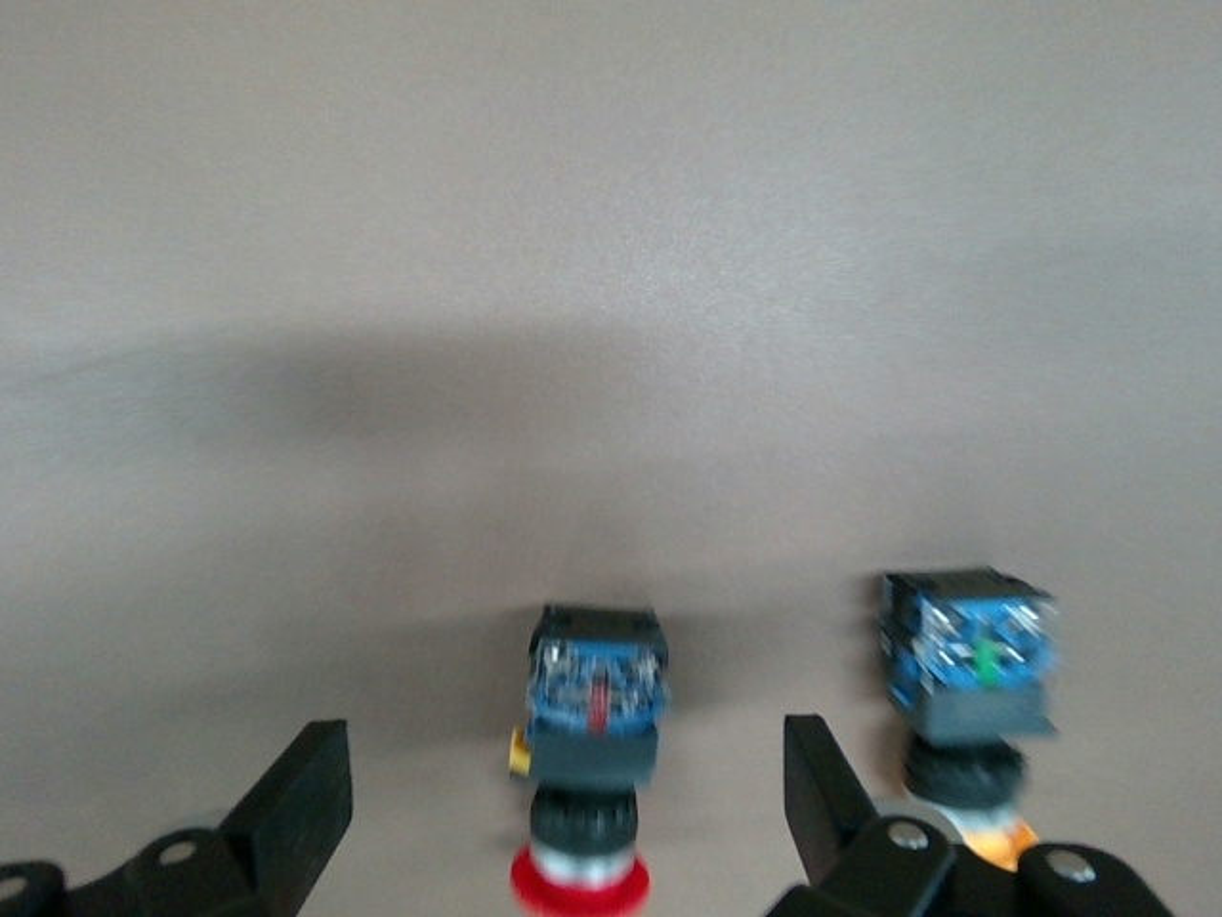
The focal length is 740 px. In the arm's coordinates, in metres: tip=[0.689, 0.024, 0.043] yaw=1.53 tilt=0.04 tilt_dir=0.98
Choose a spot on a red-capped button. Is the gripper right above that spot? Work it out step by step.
Red-capped button: at (592, 736)
Spot straight below the gripper: (568, 692)
Offset right in the image ≈ 0.006 m
Offset up in the image ≈ -0.012 m
Image right, in the arm's axes = (cos(yaw), sin(yaw)) = (cos(1.53), sin(1.53)) = (0.041, 0.999)
Image up, in the arm's axes = (-sin(yaw), cos(yaw)) = (-0.999, 0.041)
Move = offset right × image right + offset up × image up = 0.006 × (0.041, 0.999) + (-0.012) × (-0.999, 0.041) = (0.012, 0.006) m
Target = tip + move = (0.689, 0.024) + (0.012, 0.006) = (0.701, 0.030) m
Length of the move = √(0.012² + 0.006²) = 0.013 m
Lined up (within 0.02 m)? 0.013 < 0.02, so yes
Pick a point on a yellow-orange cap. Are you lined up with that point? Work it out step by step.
Yellow-orange cap: at (995, 843)
Spot straight below the gripper: (568, 692)
Offset right in the image ≈ 0.114 m
Offset up in the image ≈ -0.048 m
Image right, in the arm's axes = (cos(yaw), sin(yaw)) = (cos(1.53), sin(1.53)) = (0.041, 0.999)
Image up, in the arm's axes = (-sin(yaw), cos(yaw)) = (-0.999, 0.041)
Move = offset right × image right + offset up × image up = 0.114 × (0.041, 0.999) + (-0.048) × (-0.999, 0.041) = (0.053, 0.112) m
Target = tip + move = (0.689, 0.024) + (0.053, 0.112) = (0.742, 0.136) m
Length of the move = √(0.053² + 0.112²) = 0.124 m
Lined up (within 0.02 m)? 0.124 ≥ 0.02, so no
